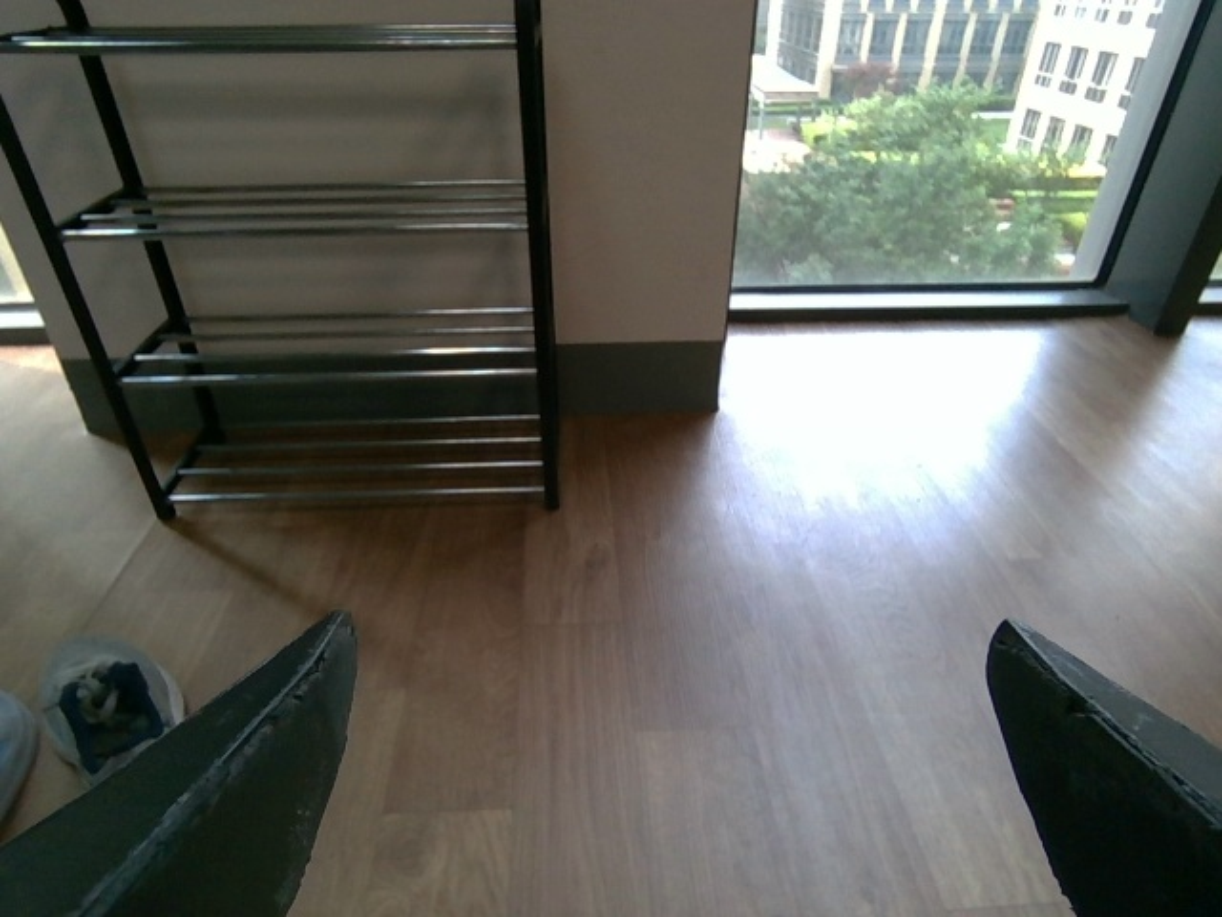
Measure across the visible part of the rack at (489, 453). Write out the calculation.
Physical size ≈ 51.9 cm
Edges: (50, 261), (548, 246)
Size in the image = sqrt((548 - 50)^2 + (261 - 246)^2) = 498 px
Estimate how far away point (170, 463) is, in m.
1.07
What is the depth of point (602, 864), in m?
0.59
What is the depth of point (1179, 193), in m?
1.33
